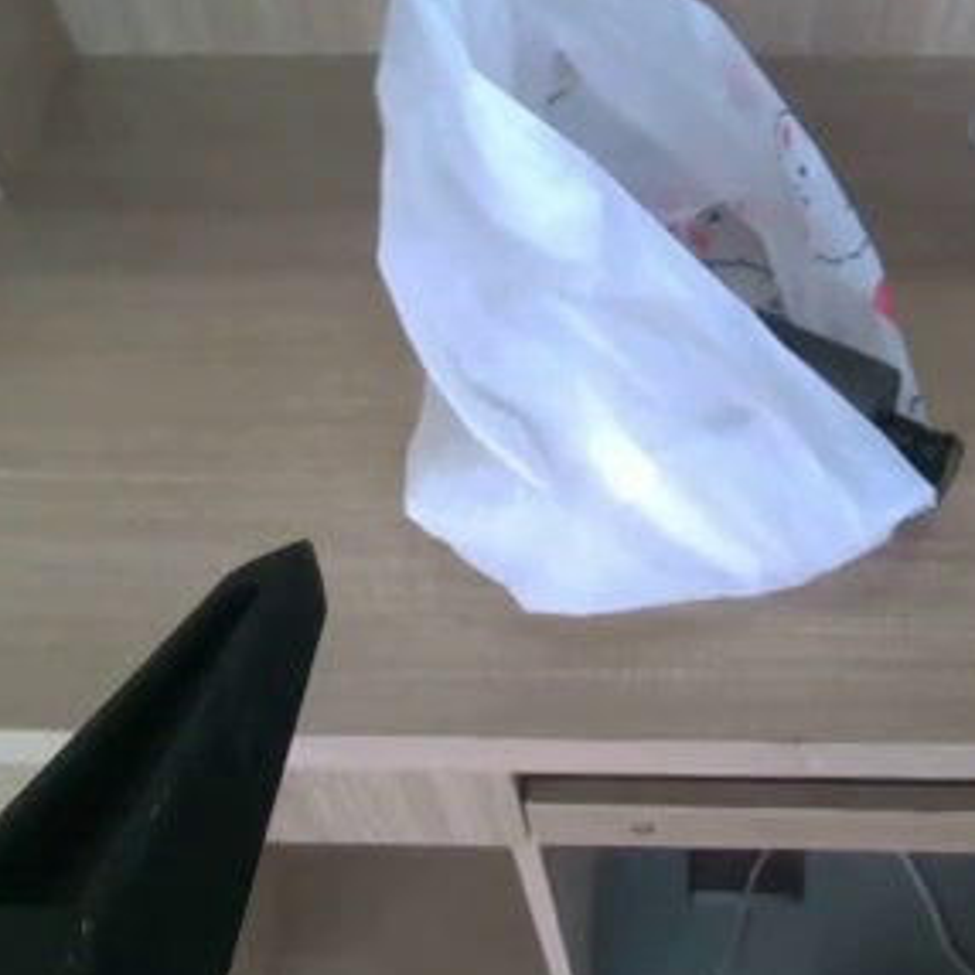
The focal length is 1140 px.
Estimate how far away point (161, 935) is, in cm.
9.1
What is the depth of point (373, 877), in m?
1.00
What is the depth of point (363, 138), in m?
0.64
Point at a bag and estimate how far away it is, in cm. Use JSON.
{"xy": [646, 465], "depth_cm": 42.3}
